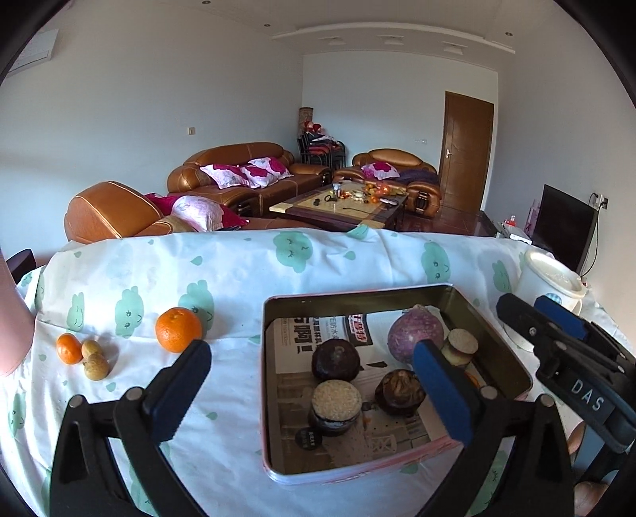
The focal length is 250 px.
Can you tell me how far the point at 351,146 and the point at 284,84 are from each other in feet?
5.520

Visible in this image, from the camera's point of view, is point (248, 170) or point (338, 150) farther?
point (338, 150)

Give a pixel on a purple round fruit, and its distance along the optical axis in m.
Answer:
(413,334), 0.176 m

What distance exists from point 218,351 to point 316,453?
129mm

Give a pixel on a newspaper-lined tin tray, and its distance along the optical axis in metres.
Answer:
[359,297], 0.226 metres

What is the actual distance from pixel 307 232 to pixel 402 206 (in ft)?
6.509

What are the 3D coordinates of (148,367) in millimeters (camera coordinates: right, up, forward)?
(-155, -90, 181)

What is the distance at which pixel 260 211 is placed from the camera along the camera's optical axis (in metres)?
2.256

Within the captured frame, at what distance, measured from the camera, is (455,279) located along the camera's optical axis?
0.275 m

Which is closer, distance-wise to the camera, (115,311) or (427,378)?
(427,378)

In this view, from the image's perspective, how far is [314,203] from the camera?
1710 mm

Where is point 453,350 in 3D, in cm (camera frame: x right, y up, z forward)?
(12.3, -6.8, 17.7)

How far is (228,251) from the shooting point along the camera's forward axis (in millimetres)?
262

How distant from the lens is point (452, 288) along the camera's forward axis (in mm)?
231

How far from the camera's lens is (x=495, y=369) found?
0.162 metres

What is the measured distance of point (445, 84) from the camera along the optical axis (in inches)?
106.35

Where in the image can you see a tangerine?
(69, 349)

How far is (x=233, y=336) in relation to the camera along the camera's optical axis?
228 mm

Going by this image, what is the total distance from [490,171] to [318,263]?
4.569 meters

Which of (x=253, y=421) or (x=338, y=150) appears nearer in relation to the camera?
(x=253, y=421)
